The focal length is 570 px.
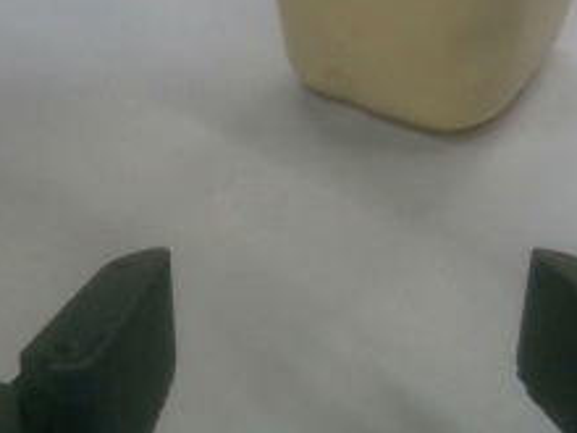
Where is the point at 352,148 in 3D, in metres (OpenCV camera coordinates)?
(0.022, -0.023, 0.196)

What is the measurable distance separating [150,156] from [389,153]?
3.31 inches

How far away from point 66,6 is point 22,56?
0.146 feet

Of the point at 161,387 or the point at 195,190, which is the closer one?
the point at 161,387

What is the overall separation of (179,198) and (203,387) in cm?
7.0

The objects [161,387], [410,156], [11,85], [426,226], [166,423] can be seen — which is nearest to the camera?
[161,387]

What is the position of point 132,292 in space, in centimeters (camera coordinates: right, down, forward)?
(-2.2, 1.1, 8.2)

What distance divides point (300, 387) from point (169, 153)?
10.3 centimetres

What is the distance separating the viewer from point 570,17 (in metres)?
0.235

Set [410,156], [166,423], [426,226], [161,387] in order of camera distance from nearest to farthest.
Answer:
[161,387] < [166,423] < [426,226] < [410,156]

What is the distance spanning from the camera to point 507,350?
0.452 ft

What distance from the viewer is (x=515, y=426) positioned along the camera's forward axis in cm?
12.5

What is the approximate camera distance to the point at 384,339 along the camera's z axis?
145 mm

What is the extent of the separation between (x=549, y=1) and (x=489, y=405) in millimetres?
124

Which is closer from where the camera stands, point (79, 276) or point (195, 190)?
point (79, 276)

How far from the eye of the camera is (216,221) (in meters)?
0.180

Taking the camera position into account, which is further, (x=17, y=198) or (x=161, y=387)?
(x=17, y=198)

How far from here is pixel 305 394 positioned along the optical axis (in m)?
0.137

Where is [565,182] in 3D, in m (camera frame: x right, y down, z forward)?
(0.085, -0.010, 0.174)

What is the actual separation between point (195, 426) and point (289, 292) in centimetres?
4.4

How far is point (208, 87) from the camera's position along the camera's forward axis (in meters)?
0.231

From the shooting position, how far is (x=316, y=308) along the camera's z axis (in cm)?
15.4

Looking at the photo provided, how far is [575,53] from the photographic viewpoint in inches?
8.60
